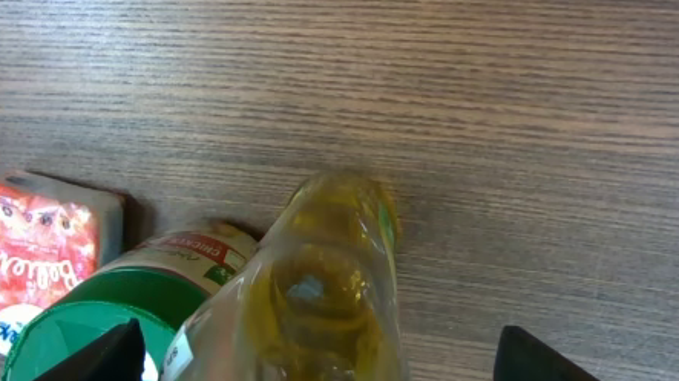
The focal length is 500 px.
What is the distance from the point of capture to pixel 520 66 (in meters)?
0.185

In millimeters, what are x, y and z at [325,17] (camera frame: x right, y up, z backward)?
(-5, 67, -188)

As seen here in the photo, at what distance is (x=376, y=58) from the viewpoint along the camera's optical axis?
0.621 feet

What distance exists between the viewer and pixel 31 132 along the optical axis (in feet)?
0.683

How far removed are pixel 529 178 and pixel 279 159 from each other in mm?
97

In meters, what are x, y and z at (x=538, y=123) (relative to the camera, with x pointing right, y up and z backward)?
(0.075, 0.026, -0.189)

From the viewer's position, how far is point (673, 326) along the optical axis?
19.9 centimetres

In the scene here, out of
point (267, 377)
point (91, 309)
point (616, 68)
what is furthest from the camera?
point (616, 68)

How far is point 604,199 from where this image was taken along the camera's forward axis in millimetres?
192

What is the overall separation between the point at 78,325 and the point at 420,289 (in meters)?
0.127

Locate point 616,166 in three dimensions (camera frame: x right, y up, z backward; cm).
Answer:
(10.3, 0.9, -18.9)

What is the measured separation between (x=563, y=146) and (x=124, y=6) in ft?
0.592

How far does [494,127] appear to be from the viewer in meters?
0.190

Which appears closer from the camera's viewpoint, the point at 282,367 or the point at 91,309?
the point at 282,367

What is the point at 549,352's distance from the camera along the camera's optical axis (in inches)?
3.21

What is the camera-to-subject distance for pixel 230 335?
8.3 cm

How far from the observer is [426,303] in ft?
0.678

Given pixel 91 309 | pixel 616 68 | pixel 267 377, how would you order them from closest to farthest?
1. pixel 267 377
2. pixel 91 309
3. pixel 616 68

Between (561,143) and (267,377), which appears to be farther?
(561,143)

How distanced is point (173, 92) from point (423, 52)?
0.331ft

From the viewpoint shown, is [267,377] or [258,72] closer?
[267,377]

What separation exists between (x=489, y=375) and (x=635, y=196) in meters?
0.091
